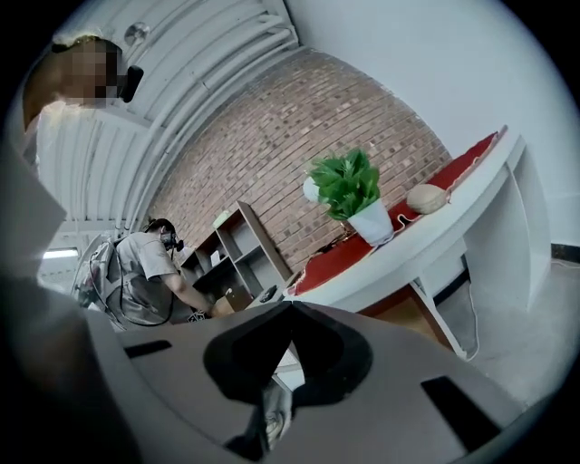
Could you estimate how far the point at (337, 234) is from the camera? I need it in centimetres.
The depth is 81.7 cm.
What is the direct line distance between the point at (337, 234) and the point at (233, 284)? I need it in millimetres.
About 892 mm apart.
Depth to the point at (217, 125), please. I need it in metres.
Approximately 1.060 m.
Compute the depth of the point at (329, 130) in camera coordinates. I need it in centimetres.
79.0 cm.
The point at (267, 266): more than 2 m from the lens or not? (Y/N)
N
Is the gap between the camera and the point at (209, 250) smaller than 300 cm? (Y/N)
Y
